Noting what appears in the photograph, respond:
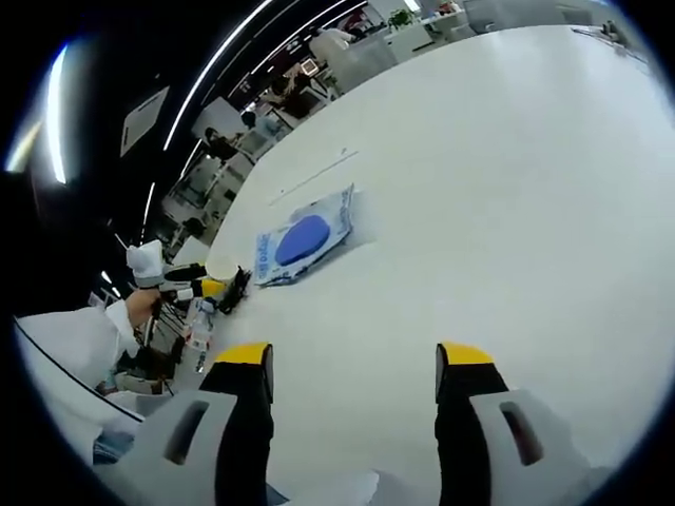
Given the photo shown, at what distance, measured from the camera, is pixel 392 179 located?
297 millimetres

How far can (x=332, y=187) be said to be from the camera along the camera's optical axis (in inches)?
15.41

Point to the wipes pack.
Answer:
(304, 237)

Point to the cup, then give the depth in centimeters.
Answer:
(223, 267), 38.5 centimeters

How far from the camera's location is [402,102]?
422mm

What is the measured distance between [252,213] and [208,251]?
1.790m

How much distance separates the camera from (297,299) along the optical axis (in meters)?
0.288

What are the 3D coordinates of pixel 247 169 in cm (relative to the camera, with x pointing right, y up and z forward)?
(-177.4, 131.4, 338.9)

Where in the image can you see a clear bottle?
(197,327)

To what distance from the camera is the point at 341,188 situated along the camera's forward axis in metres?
0.368

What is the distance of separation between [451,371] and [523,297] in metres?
0.107

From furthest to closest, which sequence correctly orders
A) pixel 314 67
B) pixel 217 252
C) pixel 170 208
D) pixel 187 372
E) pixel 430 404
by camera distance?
pixel 170 208 → pixel 314 67 → pixel 217 252 → pixel 187 372 → pixel 430 404

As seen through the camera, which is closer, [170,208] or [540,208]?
[540,208]

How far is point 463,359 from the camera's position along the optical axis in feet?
0.259

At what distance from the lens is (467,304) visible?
15.8 centimetres

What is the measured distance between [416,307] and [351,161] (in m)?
0.306

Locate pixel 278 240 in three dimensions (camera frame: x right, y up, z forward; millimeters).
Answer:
(-126, 8, 379)

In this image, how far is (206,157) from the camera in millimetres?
4146

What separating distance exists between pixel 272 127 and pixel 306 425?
332.0 centimetres

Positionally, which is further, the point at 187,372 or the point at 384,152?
the point at 187,372
